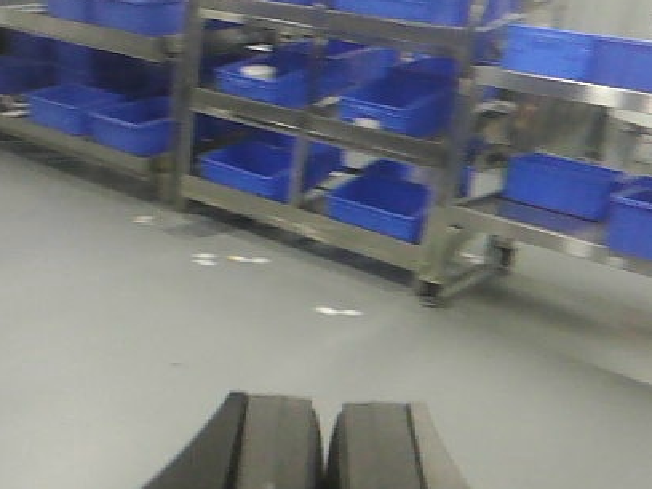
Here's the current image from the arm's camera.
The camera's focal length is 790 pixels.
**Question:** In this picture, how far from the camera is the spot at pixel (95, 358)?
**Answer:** 216 cm

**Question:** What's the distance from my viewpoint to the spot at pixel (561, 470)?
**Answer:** 193 cm

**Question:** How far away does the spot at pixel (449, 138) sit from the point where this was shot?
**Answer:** 280 cm

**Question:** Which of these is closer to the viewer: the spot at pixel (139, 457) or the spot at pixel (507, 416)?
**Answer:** The spot at pixel (139, 457)

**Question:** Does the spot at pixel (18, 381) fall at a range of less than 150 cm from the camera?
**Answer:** Nope

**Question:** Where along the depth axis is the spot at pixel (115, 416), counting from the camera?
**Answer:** 190 cm

